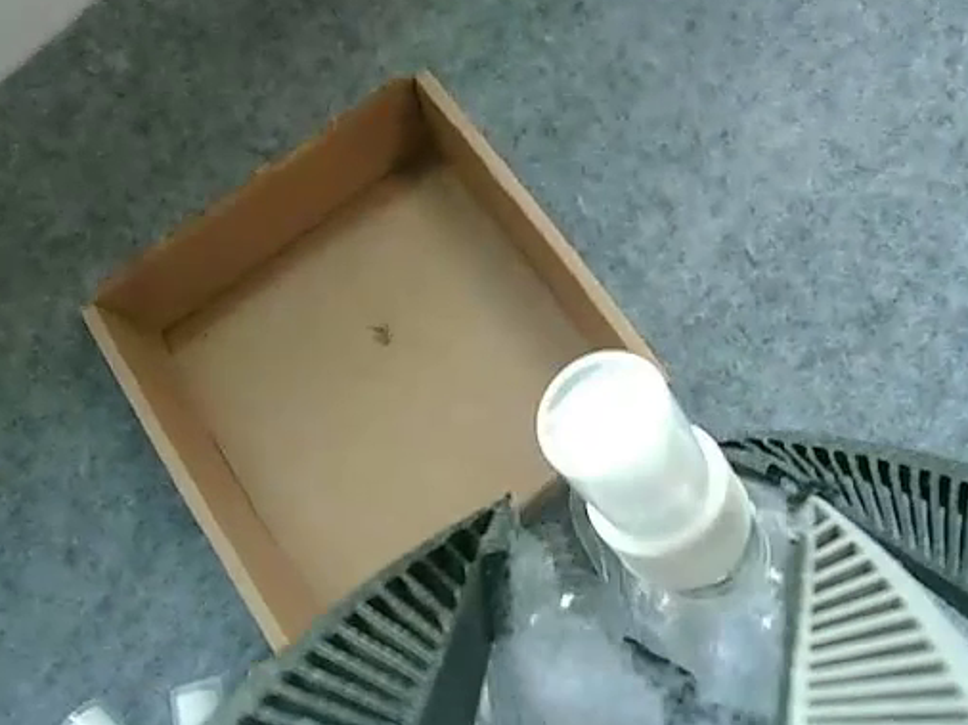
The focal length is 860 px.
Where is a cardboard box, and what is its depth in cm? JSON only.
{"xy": [343, 354], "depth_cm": 33.8}
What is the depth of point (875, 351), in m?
0.314
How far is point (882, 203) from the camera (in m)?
0.328
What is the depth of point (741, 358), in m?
0.319
